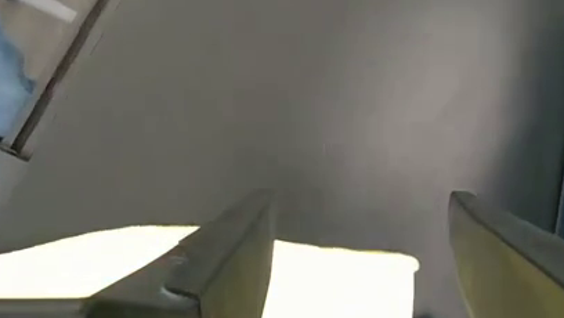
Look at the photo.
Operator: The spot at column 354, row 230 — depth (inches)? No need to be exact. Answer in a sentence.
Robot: The camera sees the spot at column 354, row 230 at a depth of 9 inches.
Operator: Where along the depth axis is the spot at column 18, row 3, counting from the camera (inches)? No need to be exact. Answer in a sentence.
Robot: Relative to the camera, the spot at column 18, row 3 sits at a depth of 43 inches.
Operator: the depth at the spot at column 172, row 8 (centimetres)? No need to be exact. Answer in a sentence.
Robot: The estimated depth of the spot at column 172, row 8 from the camera is 25 centimetres.
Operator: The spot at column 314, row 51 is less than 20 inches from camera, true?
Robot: Yes.
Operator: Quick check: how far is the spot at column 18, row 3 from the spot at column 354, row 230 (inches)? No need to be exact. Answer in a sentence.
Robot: The Euclidean distance from the spot at column 18, row 3 to the spot at column 354, row 230 measures 45 inches.
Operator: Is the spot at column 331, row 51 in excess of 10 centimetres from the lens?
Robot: Yes.
